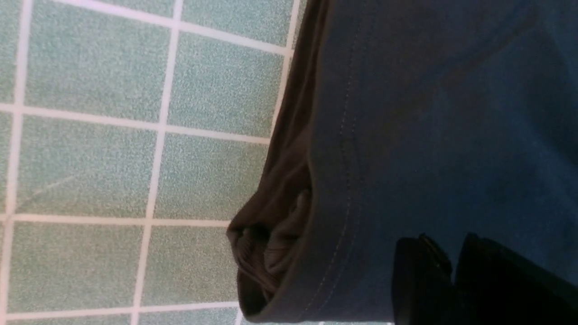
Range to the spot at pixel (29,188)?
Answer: around 150 mm
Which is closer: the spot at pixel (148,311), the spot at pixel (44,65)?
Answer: the spot at pixel (44,65)
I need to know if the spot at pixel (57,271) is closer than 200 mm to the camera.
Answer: yes
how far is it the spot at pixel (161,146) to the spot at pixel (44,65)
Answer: around 49 mm
